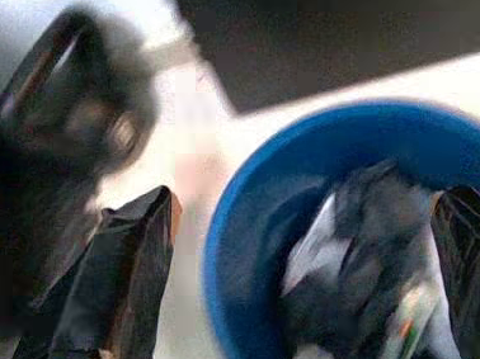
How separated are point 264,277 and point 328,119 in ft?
0.65

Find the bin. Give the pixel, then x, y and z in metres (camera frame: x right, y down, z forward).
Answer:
(245, 230), at (0.006, 0.049, 0.510)

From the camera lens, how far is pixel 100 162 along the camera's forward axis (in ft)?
2.55

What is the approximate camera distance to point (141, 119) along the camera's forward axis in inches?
32.40

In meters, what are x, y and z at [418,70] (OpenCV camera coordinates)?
(0.269, -0.165, 0.756)

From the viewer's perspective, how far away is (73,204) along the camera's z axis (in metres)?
0.82

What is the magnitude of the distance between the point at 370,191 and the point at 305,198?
116mm

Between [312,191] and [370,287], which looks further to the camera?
[312,191]

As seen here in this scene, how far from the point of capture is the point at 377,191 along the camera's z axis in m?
0.48

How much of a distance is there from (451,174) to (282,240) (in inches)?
7.87

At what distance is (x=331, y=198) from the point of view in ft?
1.91

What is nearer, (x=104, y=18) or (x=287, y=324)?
(x=287, y=324)

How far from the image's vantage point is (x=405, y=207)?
46.0 centimetres

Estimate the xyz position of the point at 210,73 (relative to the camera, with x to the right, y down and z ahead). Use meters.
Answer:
(-0.039, -0.144, 0.688)

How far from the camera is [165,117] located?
0.82 meters

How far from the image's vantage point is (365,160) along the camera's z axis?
1.766 feet

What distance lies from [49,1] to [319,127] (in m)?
0.45

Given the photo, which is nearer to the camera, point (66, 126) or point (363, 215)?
point (363, 215)
